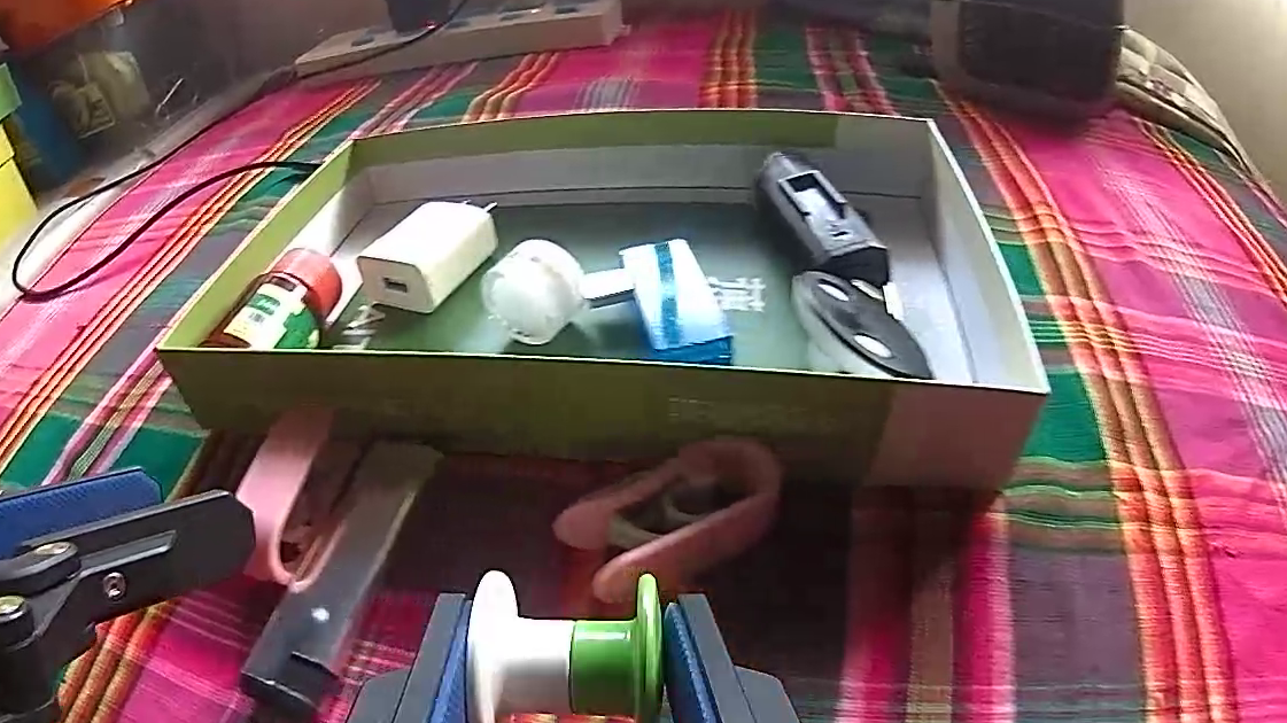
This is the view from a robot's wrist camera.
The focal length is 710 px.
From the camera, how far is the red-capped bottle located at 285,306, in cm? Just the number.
20.5
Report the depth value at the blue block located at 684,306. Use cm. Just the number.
19.0
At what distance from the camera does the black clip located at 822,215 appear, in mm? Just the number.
207
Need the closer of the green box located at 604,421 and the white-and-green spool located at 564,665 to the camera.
white-and-green spool
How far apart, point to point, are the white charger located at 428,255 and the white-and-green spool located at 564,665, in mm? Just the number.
155
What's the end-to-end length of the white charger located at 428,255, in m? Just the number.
0.053
